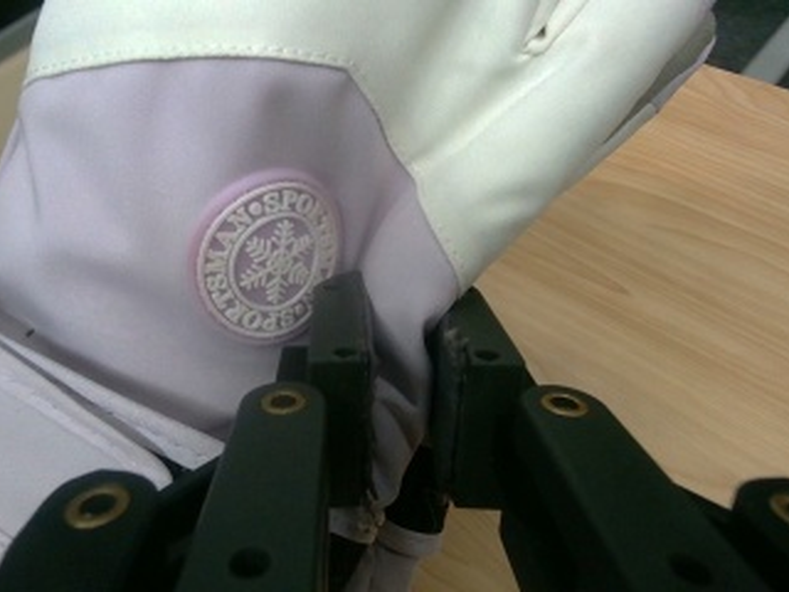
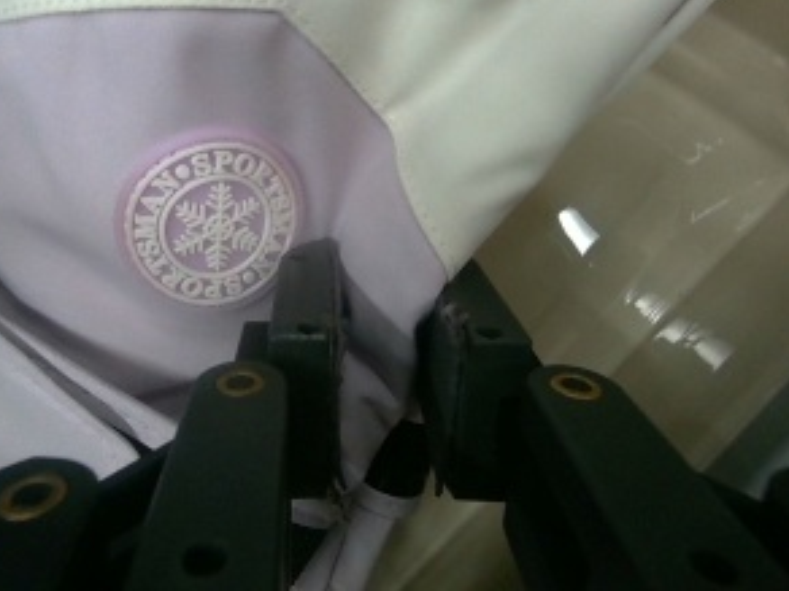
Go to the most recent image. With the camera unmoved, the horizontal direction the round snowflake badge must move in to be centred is right.
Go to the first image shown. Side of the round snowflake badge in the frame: left.
